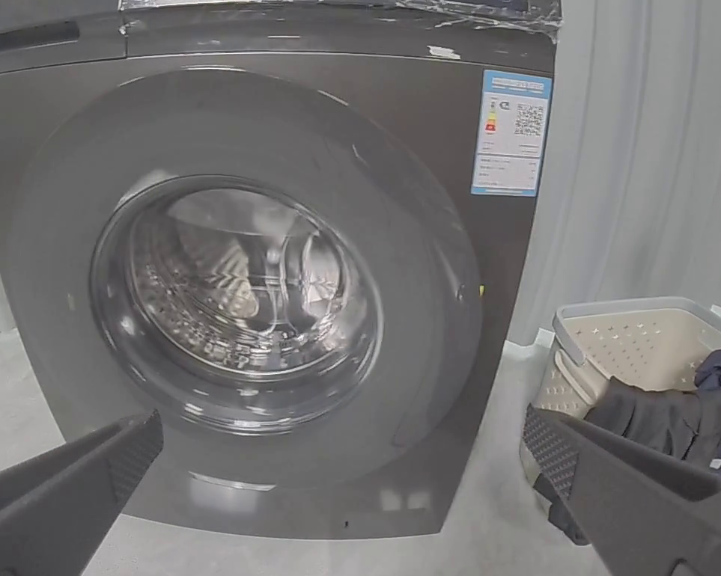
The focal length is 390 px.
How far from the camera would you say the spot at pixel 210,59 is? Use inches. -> I'd estimate 10.5 inches.
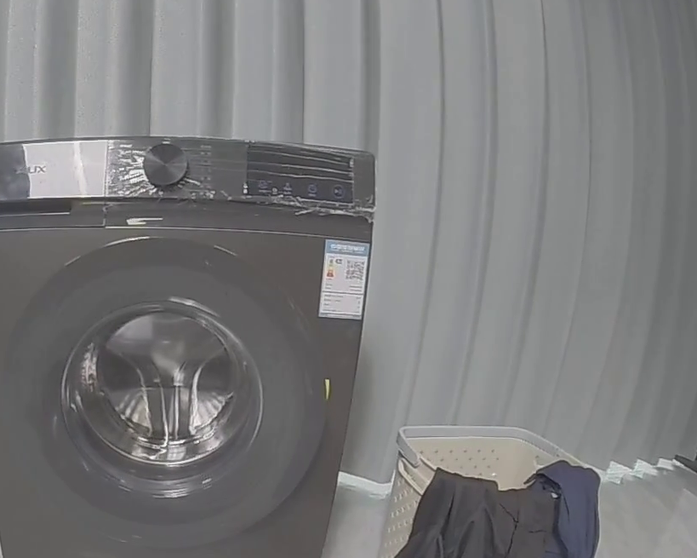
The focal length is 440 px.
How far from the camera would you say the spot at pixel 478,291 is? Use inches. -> I'd estimate 55.0 inches.
